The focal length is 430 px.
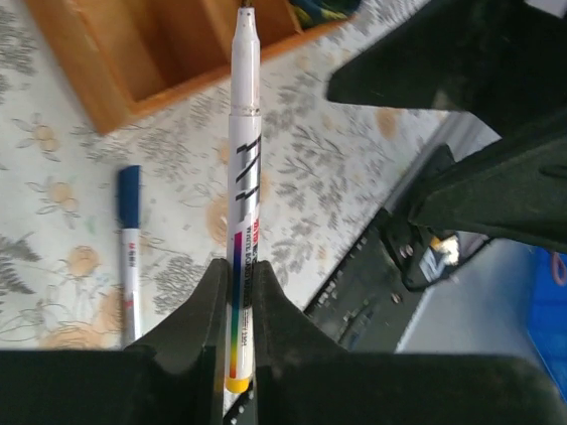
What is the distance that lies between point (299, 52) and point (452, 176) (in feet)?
1.08

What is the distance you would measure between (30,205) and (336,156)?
0.29 metres

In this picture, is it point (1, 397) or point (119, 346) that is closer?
point (1, 397)

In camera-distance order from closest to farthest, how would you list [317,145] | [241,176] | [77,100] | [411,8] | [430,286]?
[241,176], [77,100], [317,145], [430,286], [411,8]

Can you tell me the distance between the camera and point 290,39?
337mm

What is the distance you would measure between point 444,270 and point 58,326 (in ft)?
1.50

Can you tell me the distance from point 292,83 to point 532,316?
58.6 cm

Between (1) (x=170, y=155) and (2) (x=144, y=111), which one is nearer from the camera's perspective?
(2) (x=144, y=111)

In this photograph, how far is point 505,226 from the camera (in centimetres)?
13.1

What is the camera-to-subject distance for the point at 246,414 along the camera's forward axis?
329 mm

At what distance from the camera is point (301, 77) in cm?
41.5

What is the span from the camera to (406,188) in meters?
0.53

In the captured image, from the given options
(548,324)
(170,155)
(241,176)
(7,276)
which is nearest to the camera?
(241,176)

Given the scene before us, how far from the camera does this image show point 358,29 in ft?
1.61

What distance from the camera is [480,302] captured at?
628 millimetres

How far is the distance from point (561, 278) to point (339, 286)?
1.660 feet

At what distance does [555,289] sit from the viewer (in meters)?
0.73

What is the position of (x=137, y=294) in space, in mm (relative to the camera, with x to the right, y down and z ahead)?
(-93, 52, 270)

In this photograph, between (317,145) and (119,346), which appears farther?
(317,145)

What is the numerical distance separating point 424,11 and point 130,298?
224 millimetres

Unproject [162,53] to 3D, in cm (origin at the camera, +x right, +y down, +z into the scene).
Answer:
(-8.8, -11.5, 30.5)

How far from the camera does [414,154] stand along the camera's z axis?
55.0 centimetres

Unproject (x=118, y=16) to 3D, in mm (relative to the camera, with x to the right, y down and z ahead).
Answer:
(-113, -134, 284)
